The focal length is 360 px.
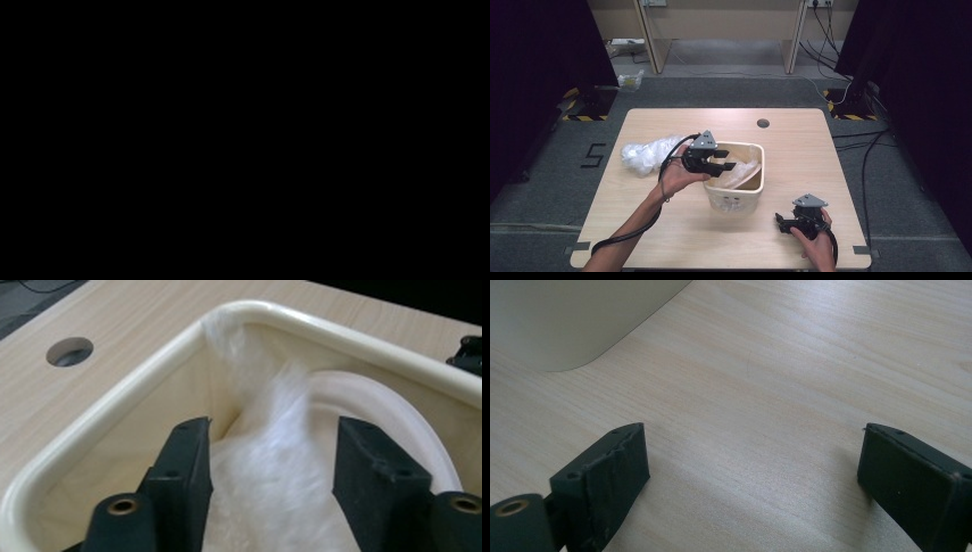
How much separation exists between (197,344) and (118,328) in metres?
0.28

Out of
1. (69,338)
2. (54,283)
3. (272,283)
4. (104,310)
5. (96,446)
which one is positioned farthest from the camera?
(54,283)

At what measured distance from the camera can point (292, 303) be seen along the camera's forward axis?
1.461 ft

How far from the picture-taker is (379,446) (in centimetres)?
8.6

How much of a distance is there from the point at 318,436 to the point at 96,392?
252mm

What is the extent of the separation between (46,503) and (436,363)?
0.548 feet

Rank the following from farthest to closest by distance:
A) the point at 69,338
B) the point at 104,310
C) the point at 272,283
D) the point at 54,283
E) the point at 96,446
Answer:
the point at 54,283 → the point at 272,283 → the point at 104,310 → the point at 69,338 → the point at 96,446

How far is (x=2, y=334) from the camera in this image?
145.9cm

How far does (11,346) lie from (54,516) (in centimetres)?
34.8

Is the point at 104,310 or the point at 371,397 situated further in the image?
the point at 104,310

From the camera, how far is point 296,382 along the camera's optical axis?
0.19 m

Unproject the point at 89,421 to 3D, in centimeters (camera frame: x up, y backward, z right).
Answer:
(-0.2, -13.7, -5.8)

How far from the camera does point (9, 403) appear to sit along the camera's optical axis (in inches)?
13.58

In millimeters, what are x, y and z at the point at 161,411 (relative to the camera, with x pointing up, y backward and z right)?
(2, -173, -38)

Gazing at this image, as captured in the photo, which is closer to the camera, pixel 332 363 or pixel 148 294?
pixel 332 363

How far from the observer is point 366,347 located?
164 millimetres

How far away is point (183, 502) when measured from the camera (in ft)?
0.24

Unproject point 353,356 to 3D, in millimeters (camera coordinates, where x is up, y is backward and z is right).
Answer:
(29, -171, 54)

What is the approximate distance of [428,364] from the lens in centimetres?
15.5

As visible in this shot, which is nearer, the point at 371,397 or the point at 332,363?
the point at 371,397

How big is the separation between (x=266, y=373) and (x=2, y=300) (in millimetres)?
1842

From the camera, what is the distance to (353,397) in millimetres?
165

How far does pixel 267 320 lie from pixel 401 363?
0.07 m
